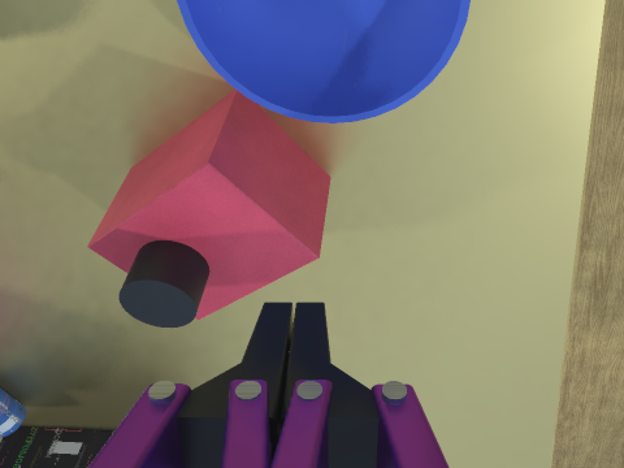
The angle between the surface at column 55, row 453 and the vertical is 0 degrees.
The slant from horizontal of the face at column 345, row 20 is 0 degrees.
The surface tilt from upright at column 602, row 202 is 90 degrees.
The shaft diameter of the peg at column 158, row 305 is 3.0 centimeters.
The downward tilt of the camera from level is 45 degrees.
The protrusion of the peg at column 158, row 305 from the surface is 2.1 centimeters.
